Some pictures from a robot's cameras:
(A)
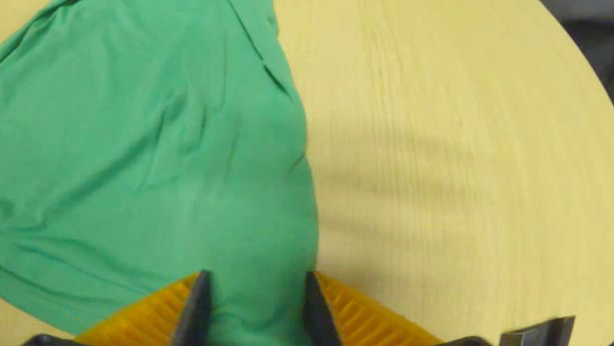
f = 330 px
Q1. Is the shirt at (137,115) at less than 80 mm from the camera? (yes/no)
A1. no

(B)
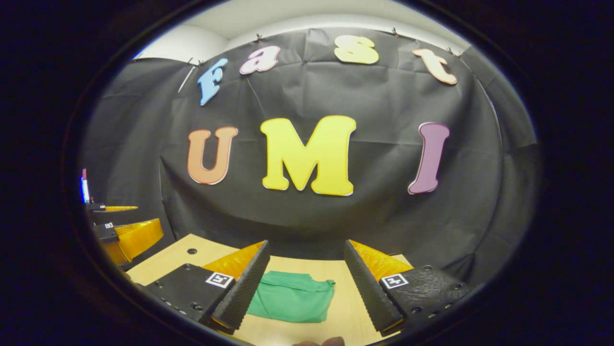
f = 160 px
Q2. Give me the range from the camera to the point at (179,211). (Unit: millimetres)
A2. 677 mm

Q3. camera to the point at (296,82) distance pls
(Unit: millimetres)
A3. 523 mm

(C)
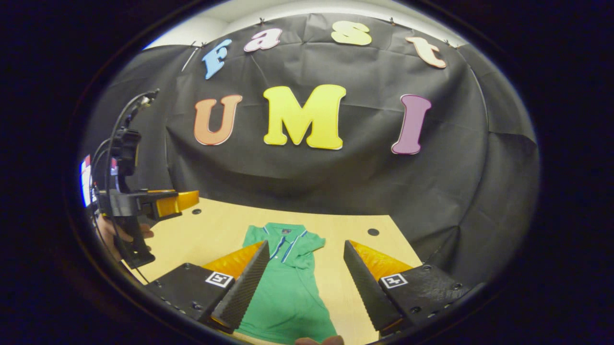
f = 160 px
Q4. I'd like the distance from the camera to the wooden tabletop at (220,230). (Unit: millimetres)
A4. 511 mm

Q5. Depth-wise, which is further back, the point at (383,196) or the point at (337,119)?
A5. the point at (383,196)

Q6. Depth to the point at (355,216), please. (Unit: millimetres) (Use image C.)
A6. 706 mm

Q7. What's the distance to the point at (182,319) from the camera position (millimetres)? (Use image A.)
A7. 96 mm

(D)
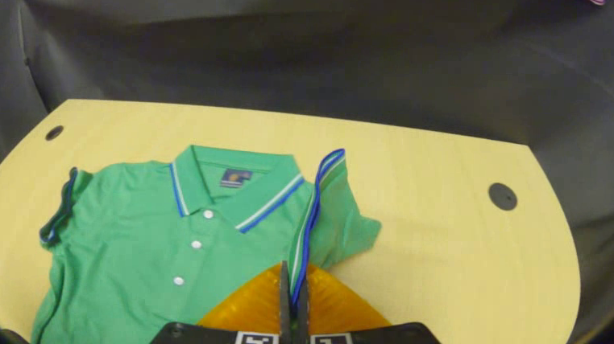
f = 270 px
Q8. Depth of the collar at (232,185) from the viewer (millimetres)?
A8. 289 mm

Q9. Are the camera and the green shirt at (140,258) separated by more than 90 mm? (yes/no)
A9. yes

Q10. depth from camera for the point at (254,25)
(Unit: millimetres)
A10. 327 mm

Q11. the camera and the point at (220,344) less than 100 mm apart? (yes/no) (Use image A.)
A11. no

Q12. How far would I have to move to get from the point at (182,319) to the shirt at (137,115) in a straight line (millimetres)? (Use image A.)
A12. 140 mm

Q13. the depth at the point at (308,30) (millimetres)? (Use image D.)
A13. 321 mm

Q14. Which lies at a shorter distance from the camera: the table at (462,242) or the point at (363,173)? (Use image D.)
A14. the table at (462,242)

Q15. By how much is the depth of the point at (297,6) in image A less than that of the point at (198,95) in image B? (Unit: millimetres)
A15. 363 mm

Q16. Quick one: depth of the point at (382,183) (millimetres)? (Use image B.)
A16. 500 mm

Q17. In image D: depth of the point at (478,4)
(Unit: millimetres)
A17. 216 mm

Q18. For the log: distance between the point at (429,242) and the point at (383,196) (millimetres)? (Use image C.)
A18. 427 mm

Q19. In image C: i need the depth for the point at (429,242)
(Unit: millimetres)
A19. 556 mm

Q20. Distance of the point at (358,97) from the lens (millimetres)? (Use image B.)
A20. 485 mm

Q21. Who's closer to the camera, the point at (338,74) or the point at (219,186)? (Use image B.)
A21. the point at (338,74)

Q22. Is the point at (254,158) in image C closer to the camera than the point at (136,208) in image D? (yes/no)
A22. no

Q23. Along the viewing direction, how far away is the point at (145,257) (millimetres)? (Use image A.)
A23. 140 mm

